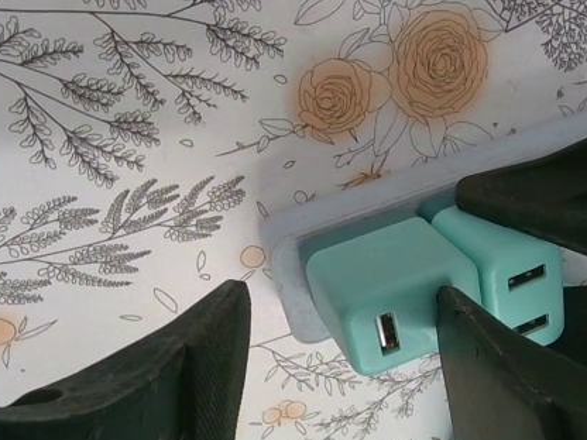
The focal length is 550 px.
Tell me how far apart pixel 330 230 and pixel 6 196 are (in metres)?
0.10

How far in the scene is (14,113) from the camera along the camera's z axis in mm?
171

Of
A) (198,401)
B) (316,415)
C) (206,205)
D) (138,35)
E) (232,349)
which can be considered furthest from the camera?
(316,415)

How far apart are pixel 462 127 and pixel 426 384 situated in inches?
4.80

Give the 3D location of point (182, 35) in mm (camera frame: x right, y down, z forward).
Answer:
(-34, -57, 175)

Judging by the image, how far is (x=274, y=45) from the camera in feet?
0.60

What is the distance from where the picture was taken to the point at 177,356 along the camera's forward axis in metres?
0.10

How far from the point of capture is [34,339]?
0.20 meters

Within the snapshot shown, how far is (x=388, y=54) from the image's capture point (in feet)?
0.64

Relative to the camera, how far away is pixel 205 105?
184mm

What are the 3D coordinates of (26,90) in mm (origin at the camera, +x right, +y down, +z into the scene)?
(-79, -38, 170)

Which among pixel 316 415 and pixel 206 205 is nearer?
pixel 206 205

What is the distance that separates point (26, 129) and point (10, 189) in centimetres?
2.0

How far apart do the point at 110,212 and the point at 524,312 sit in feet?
0.44

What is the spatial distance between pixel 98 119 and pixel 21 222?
0.137 feet

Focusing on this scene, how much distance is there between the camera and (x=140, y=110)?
0.18 m

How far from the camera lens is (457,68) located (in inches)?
7.95

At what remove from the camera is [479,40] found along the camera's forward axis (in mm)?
200

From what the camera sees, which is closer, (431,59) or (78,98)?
(78,98)

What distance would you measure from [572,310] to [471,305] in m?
0.08

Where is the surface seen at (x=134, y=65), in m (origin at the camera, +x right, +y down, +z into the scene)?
(-0.049, -0.048, 0.175)

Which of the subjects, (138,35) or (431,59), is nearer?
(138,35)

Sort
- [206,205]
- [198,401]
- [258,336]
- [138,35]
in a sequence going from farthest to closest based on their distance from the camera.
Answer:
[258,336] → [206,205] → [138,35] → [198,401]
